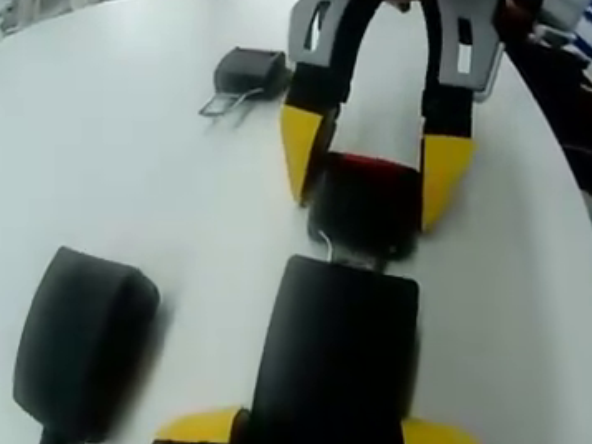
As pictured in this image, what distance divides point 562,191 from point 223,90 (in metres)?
0.257

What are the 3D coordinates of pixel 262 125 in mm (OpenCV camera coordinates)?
(-22, -64, 226)

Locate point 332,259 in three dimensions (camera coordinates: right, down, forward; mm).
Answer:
(17, 17, 159)

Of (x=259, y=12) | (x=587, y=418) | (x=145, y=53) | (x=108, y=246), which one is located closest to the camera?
(x=587, y=418)

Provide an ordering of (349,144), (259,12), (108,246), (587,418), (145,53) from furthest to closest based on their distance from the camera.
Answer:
(259,12) → (145,53) → (349,144) → (108,246) → (587,418)

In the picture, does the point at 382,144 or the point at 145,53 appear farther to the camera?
the point at 145,53

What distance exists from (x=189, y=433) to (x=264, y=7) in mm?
478

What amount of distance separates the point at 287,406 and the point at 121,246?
117 mm

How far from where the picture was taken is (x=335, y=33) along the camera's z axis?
0.150m

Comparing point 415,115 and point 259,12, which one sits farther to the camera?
point 259,12

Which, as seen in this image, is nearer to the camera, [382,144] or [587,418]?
[587,418]

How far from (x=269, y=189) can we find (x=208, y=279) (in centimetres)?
6.0

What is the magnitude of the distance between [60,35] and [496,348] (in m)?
0.696

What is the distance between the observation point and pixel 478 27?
124mm

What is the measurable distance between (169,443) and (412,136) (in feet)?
0.706

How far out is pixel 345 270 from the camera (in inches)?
5.01

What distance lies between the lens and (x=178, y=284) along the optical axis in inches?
5.98

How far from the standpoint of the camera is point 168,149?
213 mm

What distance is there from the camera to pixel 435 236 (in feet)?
0.554

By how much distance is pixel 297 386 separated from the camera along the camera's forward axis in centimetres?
10.6

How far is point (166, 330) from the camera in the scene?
13.8cm

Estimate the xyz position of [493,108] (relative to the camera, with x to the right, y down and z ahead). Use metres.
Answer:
(0.165, -0.100, 0.255)

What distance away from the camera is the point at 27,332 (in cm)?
10.7
